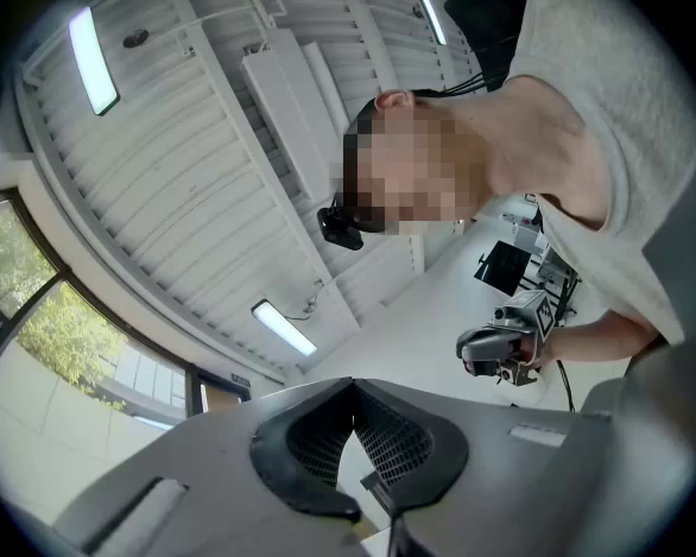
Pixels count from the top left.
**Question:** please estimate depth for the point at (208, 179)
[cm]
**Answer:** 120.1 centimetres

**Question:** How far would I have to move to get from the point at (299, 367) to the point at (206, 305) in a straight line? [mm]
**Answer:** 2001 millimetres

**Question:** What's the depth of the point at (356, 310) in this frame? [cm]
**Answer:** 318.2 centimetres

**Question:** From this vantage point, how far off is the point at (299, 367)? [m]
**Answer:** 2.967 metres

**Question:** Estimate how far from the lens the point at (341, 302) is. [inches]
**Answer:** 103.2 inches

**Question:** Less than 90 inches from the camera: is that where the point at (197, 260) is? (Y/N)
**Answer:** Y

